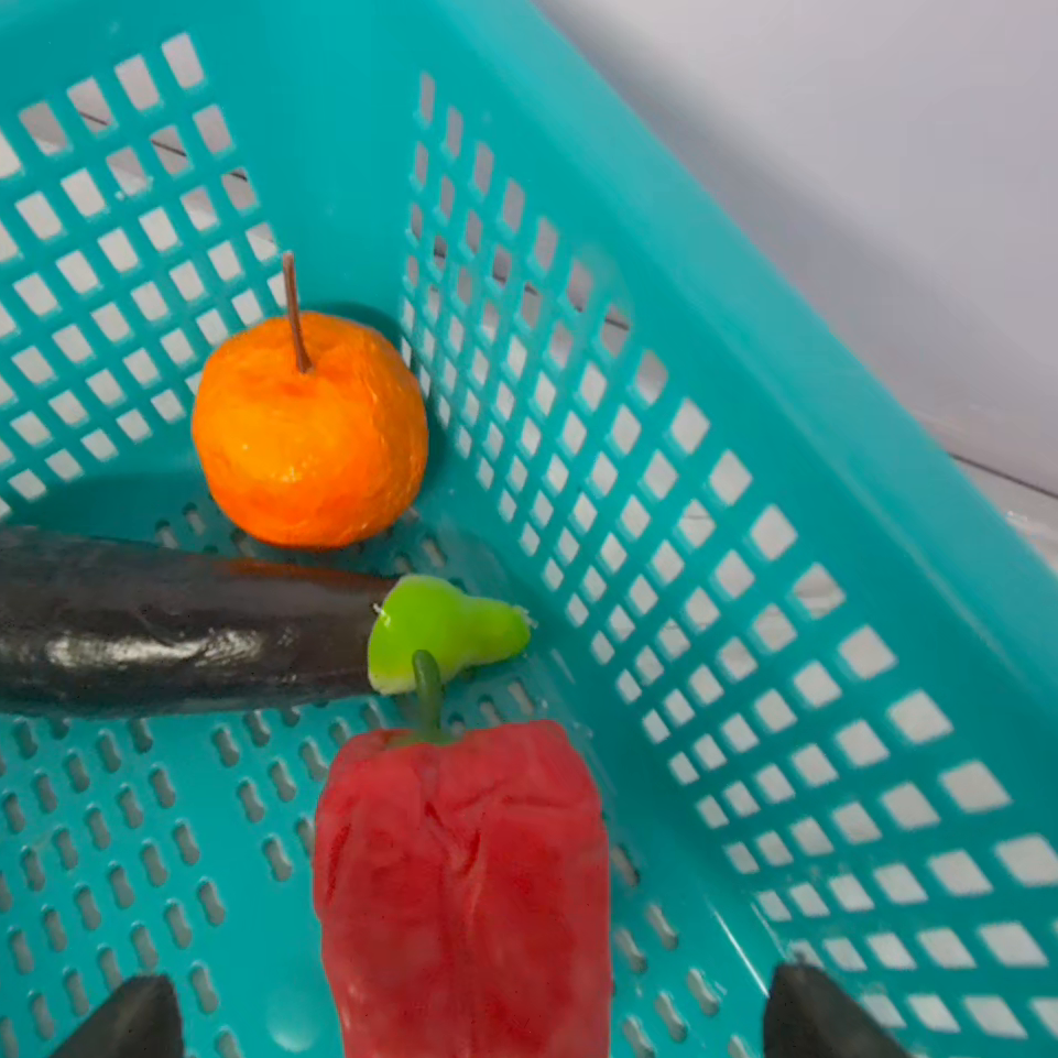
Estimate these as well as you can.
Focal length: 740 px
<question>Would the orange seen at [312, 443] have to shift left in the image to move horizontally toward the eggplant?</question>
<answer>Yes.</answer>
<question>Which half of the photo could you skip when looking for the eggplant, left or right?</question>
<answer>Right.</answer>
